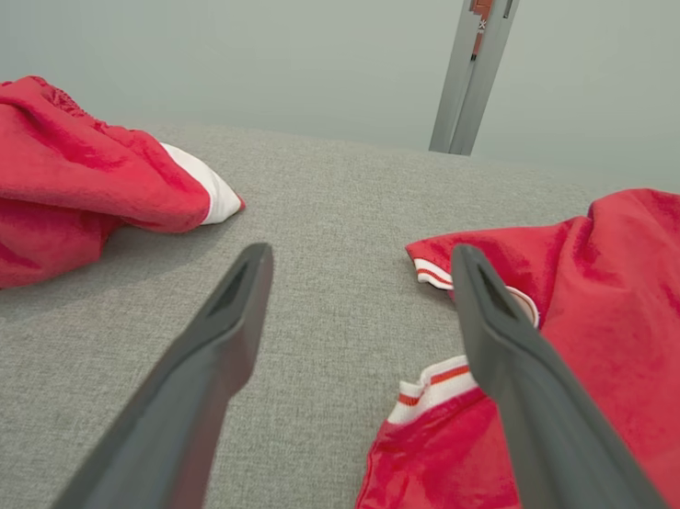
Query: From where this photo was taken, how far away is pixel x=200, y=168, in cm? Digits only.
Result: 28.4
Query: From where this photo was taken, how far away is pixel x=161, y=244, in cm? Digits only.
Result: 27.2
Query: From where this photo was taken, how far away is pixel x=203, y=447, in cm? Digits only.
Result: 7.1
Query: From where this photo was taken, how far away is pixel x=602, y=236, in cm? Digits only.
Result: 24.4
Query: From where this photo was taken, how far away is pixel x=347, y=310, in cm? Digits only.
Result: 24.5
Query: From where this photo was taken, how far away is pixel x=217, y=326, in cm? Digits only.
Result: 8.0
